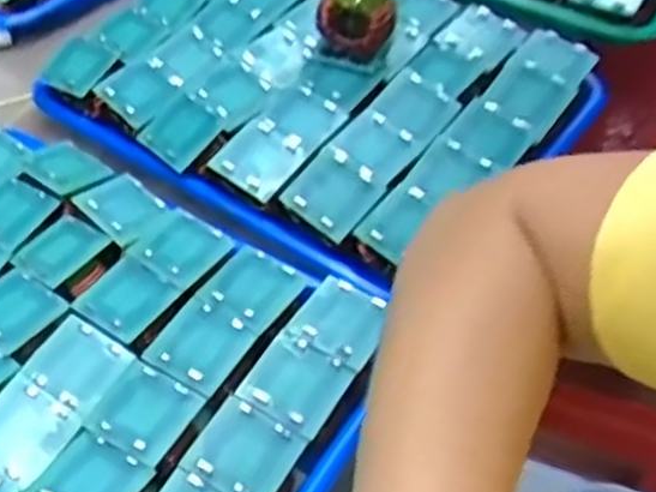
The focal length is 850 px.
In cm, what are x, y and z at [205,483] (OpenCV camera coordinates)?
(-5.7, 11.0, 38.7)

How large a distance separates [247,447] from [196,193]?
0.189 m

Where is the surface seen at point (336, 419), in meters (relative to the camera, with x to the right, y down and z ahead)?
(0.003, 0.088, 0.434)

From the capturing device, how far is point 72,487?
378mm

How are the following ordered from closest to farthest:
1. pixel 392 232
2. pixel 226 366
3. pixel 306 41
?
pixel 226 366 < pixel 392 232 < pixel 306 41

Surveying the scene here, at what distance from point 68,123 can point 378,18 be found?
0.725 ft

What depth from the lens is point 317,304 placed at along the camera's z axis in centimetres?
46.0

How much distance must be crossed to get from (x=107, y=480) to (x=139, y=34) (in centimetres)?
37.4

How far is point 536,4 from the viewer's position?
70.1 cm

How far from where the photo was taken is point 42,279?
461 mm

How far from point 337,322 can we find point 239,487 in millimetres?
106

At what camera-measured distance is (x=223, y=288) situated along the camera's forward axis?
1.507ft

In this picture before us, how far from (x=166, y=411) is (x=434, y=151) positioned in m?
0.225

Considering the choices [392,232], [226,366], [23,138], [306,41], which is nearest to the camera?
[226,366]

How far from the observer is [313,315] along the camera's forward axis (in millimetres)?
453

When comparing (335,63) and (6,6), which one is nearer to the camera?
(335,63)

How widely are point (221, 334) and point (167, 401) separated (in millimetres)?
47

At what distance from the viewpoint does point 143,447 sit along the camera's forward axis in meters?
0.394

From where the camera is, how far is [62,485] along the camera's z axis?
1.240ft

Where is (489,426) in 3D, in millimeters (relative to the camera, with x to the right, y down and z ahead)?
(56, 65, 317)

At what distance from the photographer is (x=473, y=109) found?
0.557 metres

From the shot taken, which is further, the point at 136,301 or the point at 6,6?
the point at 6,6

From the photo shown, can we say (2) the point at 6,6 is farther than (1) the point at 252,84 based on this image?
Yes
